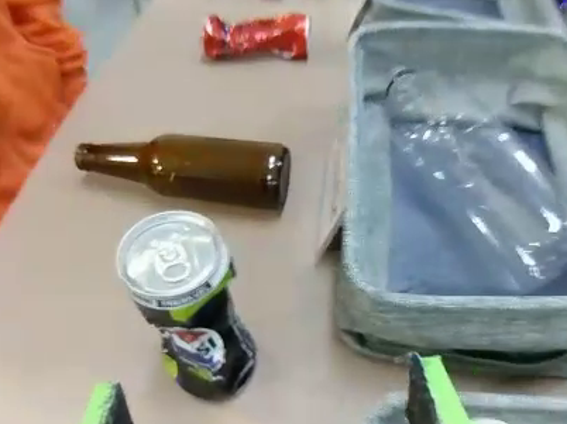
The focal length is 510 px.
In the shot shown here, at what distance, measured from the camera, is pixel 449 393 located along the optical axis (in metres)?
0.118

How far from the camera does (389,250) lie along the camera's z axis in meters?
0.388

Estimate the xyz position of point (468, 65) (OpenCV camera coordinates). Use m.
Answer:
(0.180, -0.143, 0.461)

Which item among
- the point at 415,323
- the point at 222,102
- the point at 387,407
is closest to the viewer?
the point at 387,407

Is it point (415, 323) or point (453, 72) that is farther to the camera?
point (453, 72)

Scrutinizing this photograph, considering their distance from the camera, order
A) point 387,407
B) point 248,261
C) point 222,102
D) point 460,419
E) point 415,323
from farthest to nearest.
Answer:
point 222,102
point 248,261
point 415,323
point 387,407
point 460,419

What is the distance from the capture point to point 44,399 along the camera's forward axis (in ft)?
1.044

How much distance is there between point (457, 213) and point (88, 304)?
30.7 cm

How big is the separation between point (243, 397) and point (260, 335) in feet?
0.157

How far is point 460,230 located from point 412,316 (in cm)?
14.9

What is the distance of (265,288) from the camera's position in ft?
1.240

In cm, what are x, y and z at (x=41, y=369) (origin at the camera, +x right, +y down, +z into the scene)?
(-17.7, 11.4, 33.3)

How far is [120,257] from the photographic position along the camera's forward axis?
0.802ft

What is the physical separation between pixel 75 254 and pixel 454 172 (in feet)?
1.106

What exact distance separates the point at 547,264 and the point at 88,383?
0.361m

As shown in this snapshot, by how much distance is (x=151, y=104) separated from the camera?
1.744ft

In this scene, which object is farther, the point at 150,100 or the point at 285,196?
the point at 150,100

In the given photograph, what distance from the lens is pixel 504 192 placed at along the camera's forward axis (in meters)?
0.426

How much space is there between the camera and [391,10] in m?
0.497

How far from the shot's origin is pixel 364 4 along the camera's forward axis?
1.842 ft

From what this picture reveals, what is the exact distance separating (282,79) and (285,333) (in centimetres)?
30.5

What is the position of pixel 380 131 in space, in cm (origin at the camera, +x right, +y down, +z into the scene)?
(9.1, -7.6, 47.1)

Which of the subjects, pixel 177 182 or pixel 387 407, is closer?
pixel 387 407
